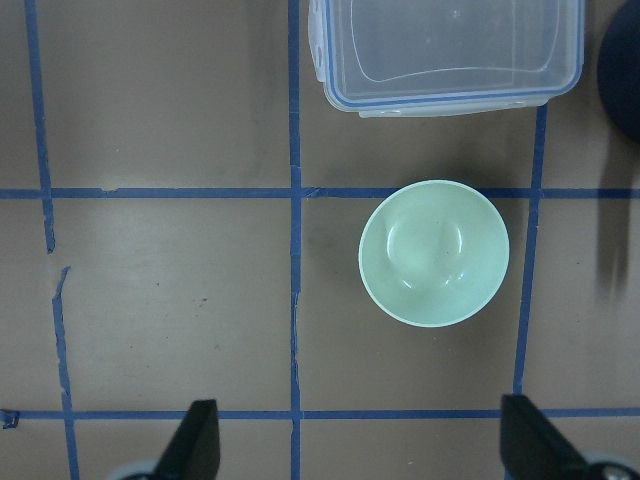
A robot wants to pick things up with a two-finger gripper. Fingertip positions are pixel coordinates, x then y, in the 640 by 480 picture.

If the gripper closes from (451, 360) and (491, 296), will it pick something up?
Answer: No

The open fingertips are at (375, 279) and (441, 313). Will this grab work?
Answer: No

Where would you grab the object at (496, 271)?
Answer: [[390, 329], [427, 263]]

